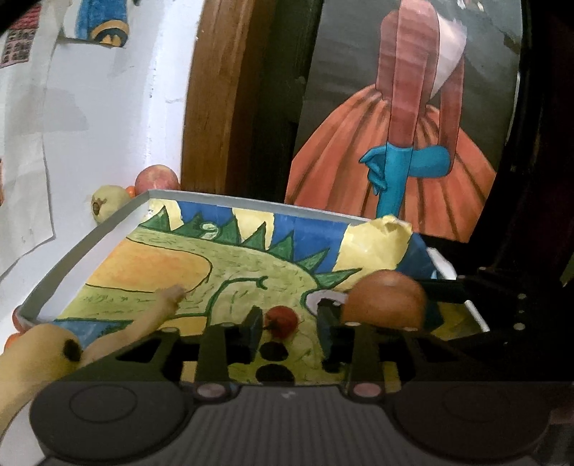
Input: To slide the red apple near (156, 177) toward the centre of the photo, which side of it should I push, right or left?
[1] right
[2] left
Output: 2
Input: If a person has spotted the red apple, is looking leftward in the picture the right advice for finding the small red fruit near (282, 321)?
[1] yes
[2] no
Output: 2
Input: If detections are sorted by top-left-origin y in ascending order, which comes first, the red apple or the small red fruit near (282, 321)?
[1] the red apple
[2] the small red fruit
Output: 1
